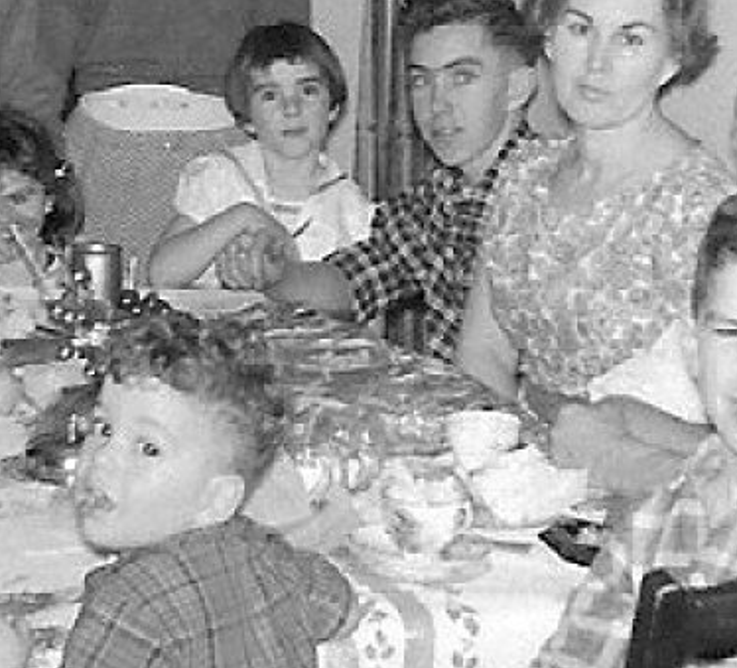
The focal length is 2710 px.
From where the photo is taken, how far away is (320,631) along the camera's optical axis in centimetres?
223

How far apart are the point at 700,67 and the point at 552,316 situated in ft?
1.13

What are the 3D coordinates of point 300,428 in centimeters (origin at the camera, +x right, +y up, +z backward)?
(-7, -10, -291)

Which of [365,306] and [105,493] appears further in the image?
[365,306]

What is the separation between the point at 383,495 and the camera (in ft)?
8.48

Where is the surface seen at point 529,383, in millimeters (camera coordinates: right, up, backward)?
(196, -60, -3326)

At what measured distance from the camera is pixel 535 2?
324 centimetres

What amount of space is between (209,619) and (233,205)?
1.85 meters

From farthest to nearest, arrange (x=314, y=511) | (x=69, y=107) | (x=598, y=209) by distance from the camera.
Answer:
(x=69, y=107) → (x=598, y=209) → (x=314, y=511)

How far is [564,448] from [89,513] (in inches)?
30.3

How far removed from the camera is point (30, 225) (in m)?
3.64

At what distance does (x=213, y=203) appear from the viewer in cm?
402

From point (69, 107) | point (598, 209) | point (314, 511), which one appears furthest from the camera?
point (69, 107)

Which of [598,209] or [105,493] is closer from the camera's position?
[105,493]

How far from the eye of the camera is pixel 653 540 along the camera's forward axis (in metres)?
2.29

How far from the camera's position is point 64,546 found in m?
2.48

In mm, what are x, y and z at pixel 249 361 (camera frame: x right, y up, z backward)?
(-97, -22, -2193)

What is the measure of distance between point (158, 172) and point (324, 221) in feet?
1.64

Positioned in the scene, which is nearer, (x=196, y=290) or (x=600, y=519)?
(x=600, y=519)

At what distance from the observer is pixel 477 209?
375 cm

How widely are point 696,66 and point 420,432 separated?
0.62 meters

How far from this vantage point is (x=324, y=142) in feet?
13.3

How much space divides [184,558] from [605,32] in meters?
1.21
